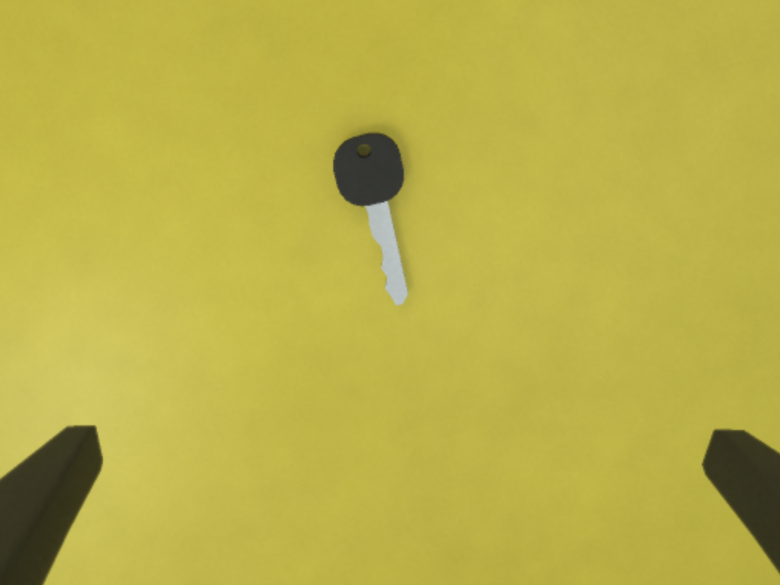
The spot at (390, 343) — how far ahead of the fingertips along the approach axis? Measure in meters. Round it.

0.11 m

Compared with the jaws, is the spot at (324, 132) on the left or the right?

Left

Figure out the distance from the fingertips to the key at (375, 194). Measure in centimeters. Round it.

10 cm

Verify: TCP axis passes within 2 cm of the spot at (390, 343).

No

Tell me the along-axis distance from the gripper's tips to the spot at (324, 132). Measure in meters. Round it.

0.11 m

